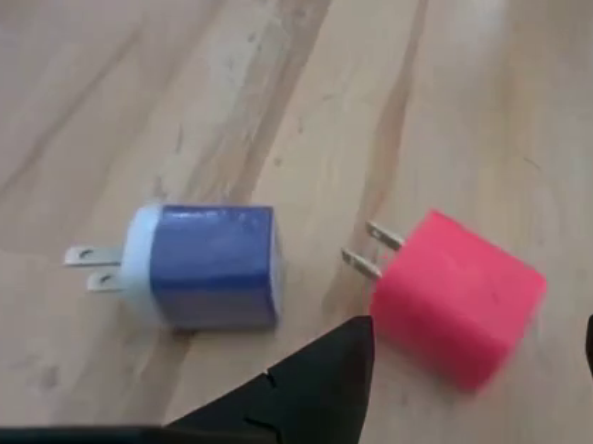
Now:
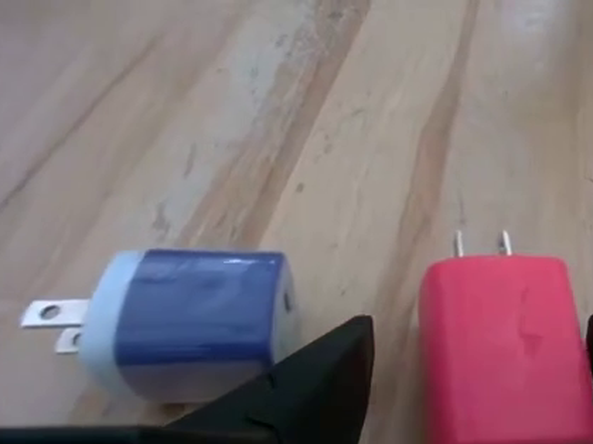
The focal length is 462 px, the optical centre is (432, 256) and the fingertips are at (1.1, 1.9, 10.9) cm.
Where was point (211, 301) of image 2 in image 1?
[221, 245]
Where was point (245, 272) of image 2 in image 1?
[245, 222]
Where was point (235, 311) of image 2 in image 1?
[241, 252]
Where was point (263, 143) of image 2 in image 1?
[243, 125]
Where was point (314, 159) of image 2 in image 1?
[289, 137]
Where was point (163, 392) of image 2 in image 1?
[188, 316]
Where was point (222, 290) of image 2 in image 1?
[229, 236]
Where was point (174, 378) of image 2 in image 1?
[198, 304]
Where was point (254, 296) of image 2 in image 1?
[254, 239]
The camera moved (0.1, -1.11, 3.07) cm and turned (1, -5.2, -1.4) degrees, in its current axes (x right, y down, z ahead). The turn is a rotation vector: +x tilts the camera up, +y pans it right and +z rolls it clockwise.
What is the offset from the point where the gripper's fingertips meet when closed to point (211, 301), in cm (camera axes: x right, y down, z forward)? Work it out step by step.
Match in image 1: (221, 245)
Lens distortion: small
Corrected for the turn = (221, 245) rotated by (-1, 5.2, 1.4) degrees = (270, 249)
Shift in x = 270 - 211 = 59 px
Pixels from centre = 270 - 432 = -162 px
Depth = (focal length * move right - pixels from centre * move ahead) / shift = (462 * 0.1 - (-162) * 3.07) / 59 = (46.2 - (-497.34)) / 59 = 543.54 / 59 = 9.2 cm
Right of the camera = (x - centre x) * depth / focal length = (211 - 432) * 9.2 / 462 = -4.4 cm
Down from the camera = (y - centre y) * depth / focal length = (301 - 256) * 9.2 / 462 = 0.9 cm
From the fingertips = (right, down, depth) - fingertips = (-4.4, 0.9, 9.2) - (1.1, 1.9, 10.9) = (-5.5, -1.0, -1.7) cm
Between the fingers? no
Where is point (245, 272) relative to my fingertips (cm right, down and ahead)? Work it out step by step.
Match in image 1: (245, 222)
Lens distortion: small
Corrected for the turn = (245, 222) rotated by (-1, 5.2, 1.4) degrees = (293, 227)
Shift in x = 293 - 245 = 48 px
Pixels from centre = 293 - 432 = -139 px
Depth = (focal length * move right - pixels from centre * move ahead) / shift = (462 * 0.1 - (-139) * 3.07) / 48 = (46.2 - (-426.73)) / 48 = 472.93 / 48 = 9.9 cm
Right of the camera = (x - centre x) * depth / focal length = (245 - 432) * 9.9 / 462 = -4.0 cm
Down from the camera = (y - centre y) * depth / focal length = (272 - 256) * 9.9 / 462 = 0.3 cm
From the fingertips = (right, down, depth) - fingertips = (-4.0, 0.3, 9.9) - (1.1, 1.9, 10.9) = (-5.1, -1.6, -1.0) cm
Between the fingers? no
